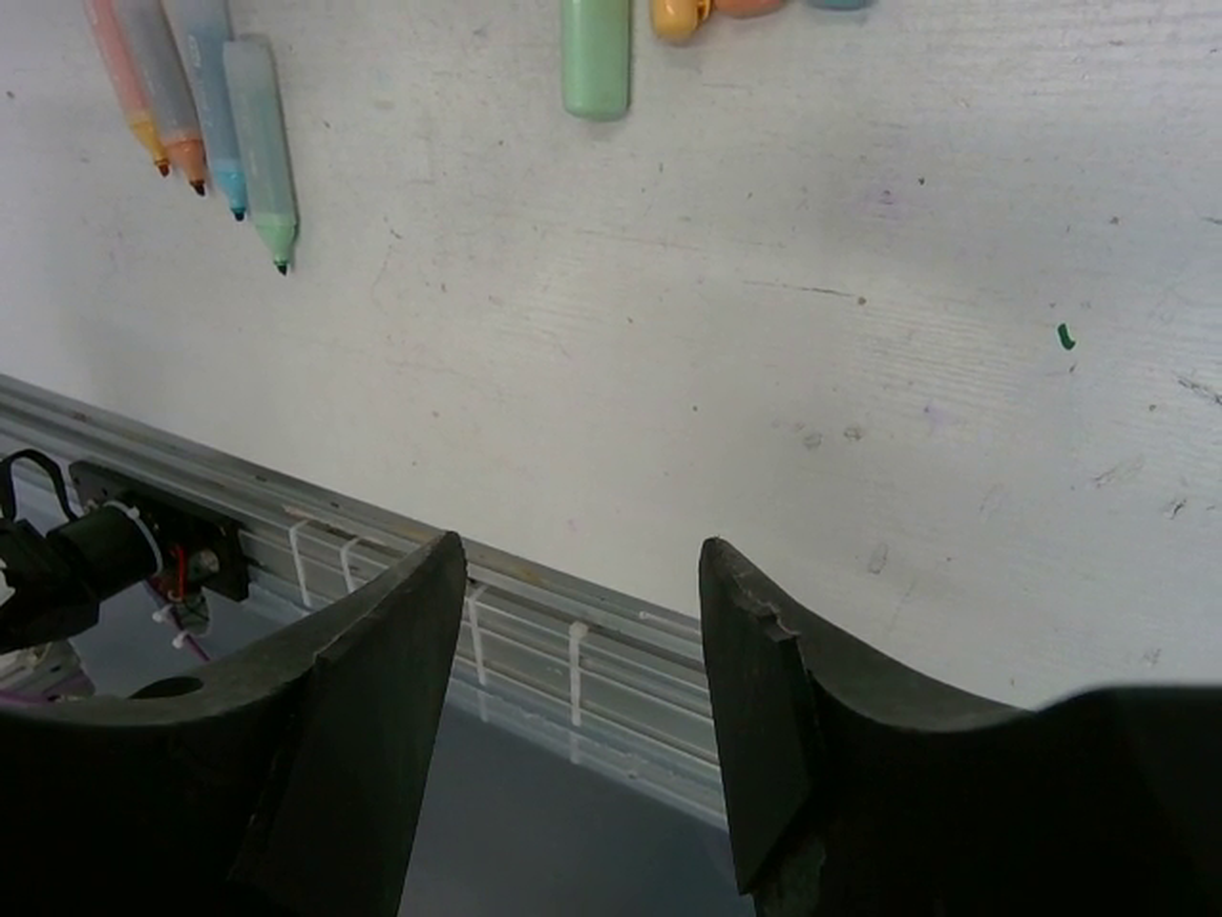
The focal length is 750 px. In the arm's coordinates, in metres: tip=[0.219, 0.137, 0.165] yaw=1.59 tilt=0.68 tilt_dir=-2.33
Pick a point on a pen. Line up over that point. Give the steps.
Pen: at (249, 58)
Going straight down, the gripper lands at: (808, 363)
Gap right in the picture ≈ -0.261 m
Gap up in the picture ≈ 0.105 m
Picture right, in the arm's axes = (cos(yaw), sin(yaw)) = (cos(1.59), sin(1.59)) = (-0.019, 1.000)
Picture up, in the arm's axes = (-sin(yaw), cos(yaw)) = (-1.000, -0.019)
Move = gap right × picture right + gap up × picture up = -0.261 × (-0.019, 1.000) + 0.105 × (-1.000, -0.019) = (-0.100, -0.263) m
Target = tip + move = (0.219, 0.137) + (-0.100, -0.263) = (0.119, -0.126) m
Distance to move = √((-0.100)² + (-0.263)²) = 0.281 m
Lined up before the move (within 0.02 m)? 0.281 ≥ 0.02, so no
